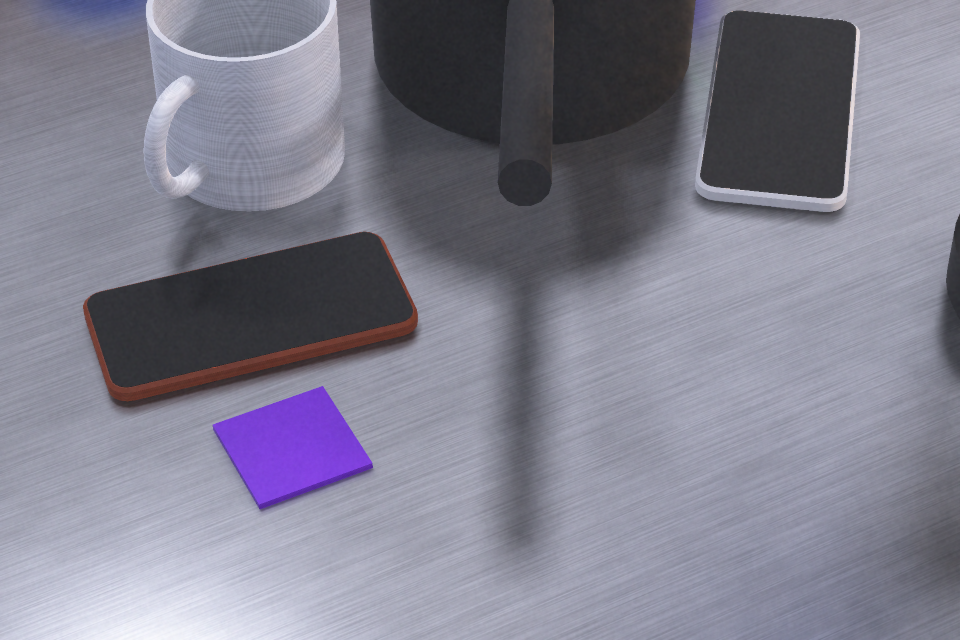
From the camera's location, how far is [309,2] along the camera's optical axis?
3.557 ft

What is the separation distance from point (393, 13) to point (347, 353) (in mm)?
192

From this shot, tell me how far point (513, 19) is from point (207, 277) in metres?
0.183

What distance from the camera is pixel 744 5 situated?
1200mm

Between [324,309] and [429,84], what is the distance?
0.502ft

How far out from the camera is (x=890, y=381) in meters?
0.992

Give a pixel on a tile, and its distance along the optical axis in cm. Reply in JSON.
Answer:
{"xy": [292, 447], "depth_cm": 96.0}

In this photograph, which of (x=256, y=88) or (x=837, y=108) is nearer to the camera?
(x=256, y=88)

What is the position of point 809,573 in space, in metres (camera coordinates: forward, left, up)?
(0.912, -0.133, -0.103)

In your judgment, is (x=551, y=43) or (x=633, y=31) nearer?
(x=551, y=43)

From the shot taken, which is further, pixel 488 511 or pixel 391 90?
pixel 391 90

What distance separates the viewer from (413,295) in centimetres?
103.4

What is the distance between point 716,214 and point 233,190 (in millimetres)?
230

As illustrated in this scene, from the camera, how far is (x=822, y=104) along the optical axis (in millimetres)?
1123

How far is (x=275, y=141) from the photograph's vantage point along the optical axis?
1052 millimetres

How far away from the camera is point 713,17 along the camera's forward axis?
1.192 m

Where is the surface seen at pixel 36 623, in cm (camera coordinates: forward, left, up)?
(89.5, 17.6, -12.1)

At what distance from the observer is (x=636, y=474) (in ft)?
3.123
